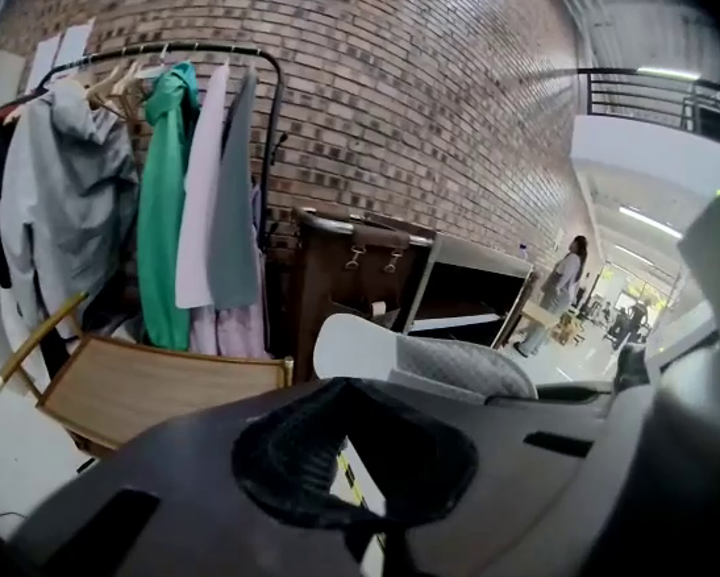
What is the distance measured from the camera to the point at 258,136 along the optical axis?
0.58 m

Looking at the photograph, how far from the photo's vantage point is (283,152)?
65.7 centimetres

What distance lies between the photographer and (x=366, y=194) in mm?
876

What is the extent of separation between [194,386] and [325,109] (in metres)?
1.04

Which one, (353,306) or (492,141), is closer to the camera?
(353,306)

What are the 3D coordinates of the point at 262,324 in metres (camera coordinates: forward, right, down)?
(0.569, -0.301, 0.114)

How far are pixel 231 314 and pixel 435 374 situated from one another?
58.2 centimetres

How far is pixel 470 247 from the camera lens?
560 mm

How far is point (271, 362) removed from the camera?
505 mm

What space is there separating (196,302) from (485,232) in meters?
1.69

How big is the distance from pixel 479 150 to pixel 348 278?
125.8cm

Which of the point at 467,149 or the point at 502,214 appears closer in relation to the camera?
the point at 467,149

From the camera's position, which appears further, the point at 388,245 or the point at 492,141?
the point at 492,141

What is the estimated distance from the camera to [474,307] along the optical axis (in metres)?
0.93

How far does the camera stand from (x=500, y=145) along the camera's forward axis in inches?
41.18

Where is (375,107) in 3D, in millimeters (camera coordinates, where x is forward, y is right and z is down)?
(696, 82, -798)

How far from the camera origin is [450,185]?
1.03m

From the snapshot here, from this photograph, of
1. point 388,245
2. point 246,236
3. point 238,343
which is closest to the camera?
point 246,236

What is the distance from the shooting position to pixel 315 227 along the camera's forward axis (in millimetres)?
414

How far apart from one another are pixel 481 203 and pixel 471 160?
310 millimetres

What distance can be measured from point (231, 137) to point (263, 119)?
1.531ft

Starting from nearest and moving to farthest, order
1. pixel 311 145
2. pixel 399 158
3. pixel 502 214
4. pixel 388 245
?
pixel 388 245 → pixel 311 145 → pixel 399 158 → pixel 502 214

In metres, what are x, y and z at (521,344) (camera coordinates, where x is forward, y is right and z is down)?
(2.275, 2.214, 0.760)
